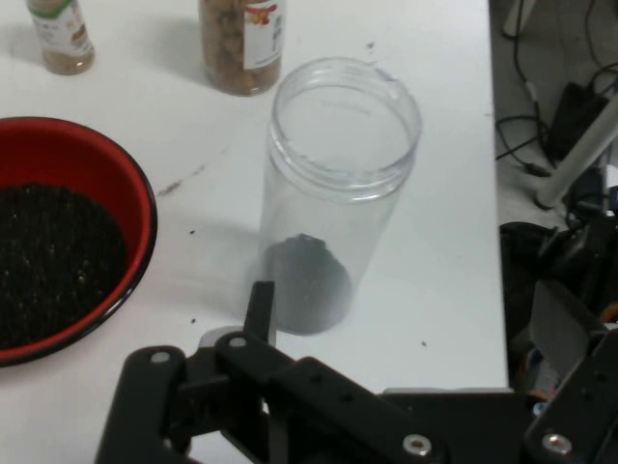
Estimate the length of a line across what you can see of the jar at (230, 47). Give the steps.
Real size ~ 6.0 cm
Edge pixels: (203, 47), (282, 47)
Apparent size = 282 - 203 = 79 px
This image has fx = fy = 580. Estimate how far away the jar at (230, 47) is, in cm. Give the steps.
Depth = focal length * real size / apparent size = 580 * 6.0 / 79 = 44.1 cm
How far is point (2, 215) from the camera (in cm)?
36.1
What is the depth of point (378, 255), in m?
0.411
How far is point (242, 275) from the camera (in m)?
0.392
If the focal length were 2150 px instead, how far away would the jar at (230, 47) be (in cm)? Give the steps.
Depth = focal length * real size / apparent size = 2150 * 6.0 / 79 = 163.3 cm
